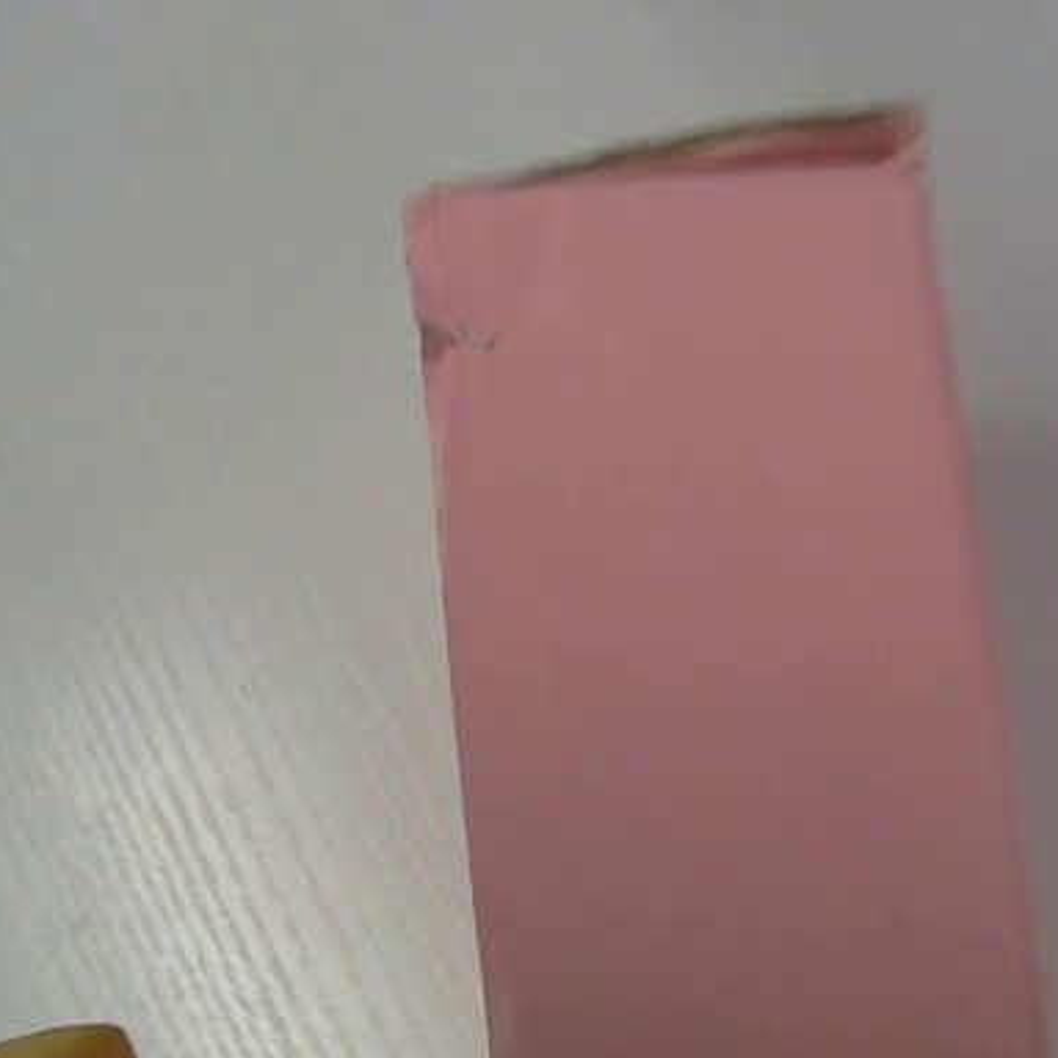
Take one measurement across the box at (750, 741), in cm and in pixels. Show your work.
Physical span ≈ 3.9 cm
Edges: (461, 773), (1008, 714)
Span in the image = √((1008 - 461)² + (773 - 714)²) = 550 px
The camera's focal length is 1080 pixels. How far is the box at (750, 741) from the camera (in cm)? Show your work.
Distance = focal length × physical span / span in the image = 1080 × 3.9 / 550 = 7.7 cm
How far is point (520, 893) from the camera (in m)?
0.076
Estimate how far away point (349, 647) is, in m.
0.182
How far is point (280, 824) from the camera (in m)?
0.181
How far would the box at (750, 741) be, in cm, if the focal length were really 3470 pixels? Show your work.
Distance = focal length × physical span / span in the image = 3470 × 3.9 / 550 = 24.6 cm
